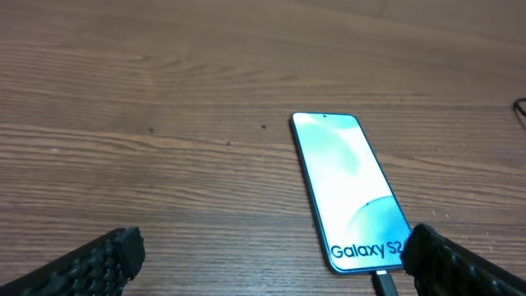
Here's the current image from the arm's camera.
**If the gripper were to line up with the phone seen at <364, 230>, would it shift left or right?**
right

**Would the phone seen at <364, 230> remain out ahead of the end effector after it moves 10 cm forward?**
no

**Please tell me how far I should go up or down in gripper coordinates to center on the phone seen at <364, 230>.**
down: 7.3 cm

